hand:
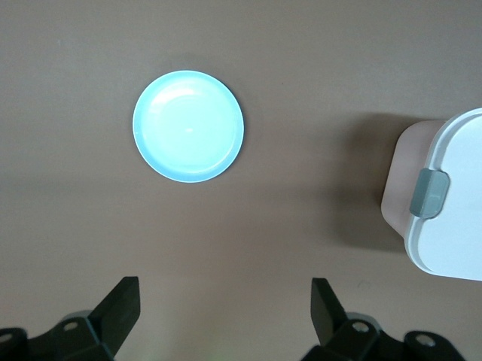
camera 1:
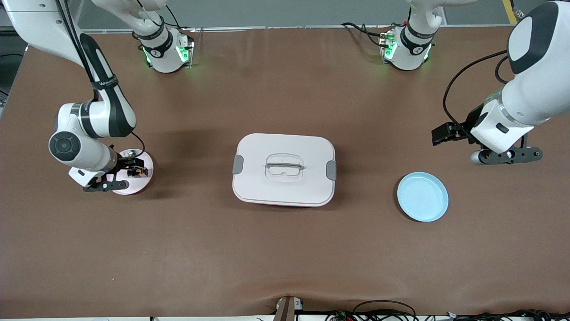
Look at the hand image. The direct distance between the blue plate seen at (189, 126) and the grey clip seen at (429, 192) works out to 37.2 cm.
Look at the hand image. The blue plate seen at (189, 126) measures 18.7 cm across.
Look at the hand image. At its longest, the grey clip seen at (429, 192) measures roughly 6.7 cm.
